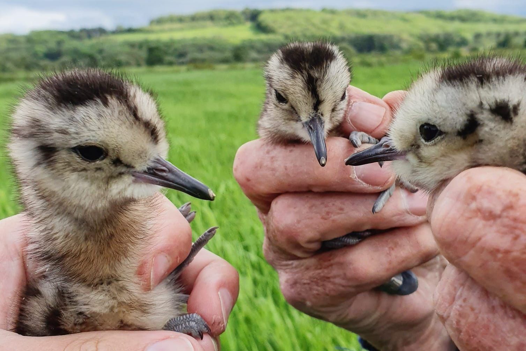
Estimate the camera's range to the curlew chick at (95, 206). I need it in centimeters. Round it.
19 centimeters.
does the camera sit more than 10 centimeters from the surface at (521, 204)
Yes.
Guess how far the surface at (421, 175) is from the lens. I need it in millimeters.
180 millimeters.
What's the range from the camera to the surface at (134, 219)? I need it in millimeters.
200 millimeters.
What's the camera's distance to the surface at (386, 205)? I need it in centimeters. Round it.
20 centimeters.
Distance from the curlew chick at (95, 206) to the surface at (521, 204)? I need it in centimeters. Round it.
11 centimeters.
